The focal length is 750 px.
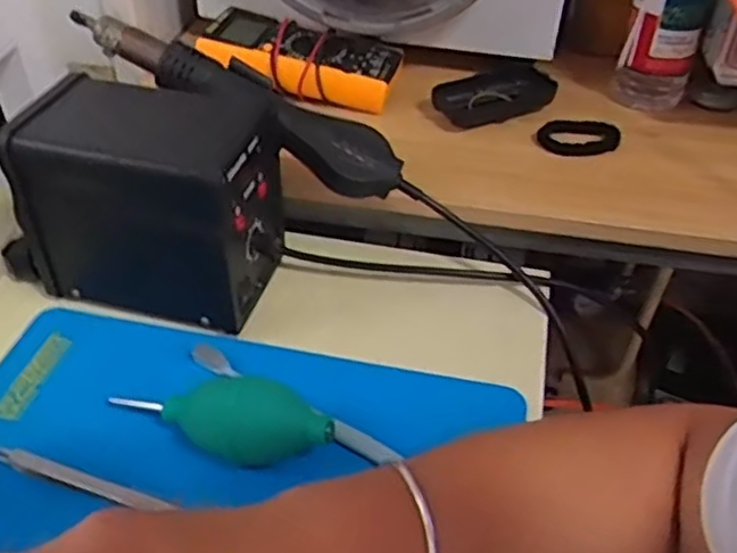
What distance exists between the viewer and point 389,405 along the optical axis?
1.676ft

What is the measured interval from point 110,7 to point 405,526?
53.9 centimetres

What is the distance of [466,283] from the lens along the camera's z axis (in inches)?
22.33

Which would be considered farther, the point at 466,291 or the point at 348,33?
the point at 348,33

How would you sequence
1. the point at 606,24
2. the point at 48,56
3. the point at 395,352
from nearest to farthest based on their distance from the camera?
1. the point at 395,352
2. the point at 48,56
3. the point at 606,24

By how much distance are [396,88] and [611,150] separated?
0.207 meters

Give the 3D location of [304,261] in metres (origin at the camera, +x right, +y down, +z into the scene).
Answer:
(-0.049, -0.012, 0.567)

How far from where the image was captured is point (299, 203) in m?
0.600

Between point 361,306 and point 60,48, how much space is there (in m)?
0.377

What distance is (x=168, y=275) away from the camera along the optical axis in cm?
49.7

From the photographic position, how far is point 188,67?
0.520 m

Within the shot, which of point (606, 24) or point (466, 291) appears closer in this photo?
point (466, 291)

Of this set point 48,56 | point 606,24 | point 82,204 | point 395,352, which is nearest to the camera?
point 82,204

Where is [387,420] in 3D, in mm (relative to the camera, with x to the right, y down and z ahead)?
(13, 99, 514)

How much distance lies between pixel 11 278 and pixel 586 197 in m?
0.447

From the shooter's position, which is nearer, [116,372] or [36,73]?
[116,372]

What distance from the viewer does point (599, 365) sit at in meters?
1.152

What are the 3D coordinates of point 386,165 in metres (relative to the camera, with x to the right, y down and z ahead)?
(0.013, -0.080, 0.541)

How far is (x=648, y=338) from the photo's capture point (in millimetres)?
1227

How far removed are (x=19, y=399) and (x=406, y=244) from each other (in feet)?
1.015

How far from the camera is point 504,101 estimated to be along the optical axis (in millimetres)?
682

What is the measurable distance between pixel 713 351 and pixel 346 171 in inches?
36.84

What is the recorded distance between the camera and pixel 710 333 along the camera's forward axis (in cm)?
120.5
